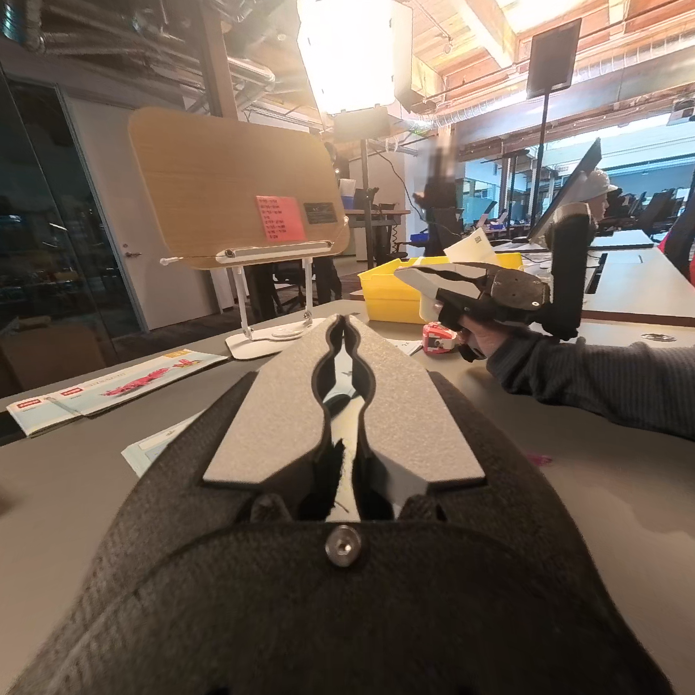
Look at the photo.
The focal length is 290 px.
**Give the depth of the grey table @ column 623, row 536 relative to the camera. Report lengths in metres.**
It's roughly 0.166m from the lens.

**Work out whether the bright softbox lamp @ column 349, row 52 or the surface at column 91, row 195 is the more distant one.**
It's the surface at column 91, row 195.

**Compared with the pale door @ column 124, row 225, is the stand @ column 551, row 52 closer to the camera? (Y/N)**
Y

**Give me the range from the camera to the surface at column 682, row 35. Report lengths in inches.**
I'd estimate 137.1in.

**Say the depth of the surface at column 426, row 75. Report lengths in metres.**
4.756m from the camera.

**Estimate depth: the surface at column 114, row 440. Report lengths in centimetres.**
I'd say 29.5cm.

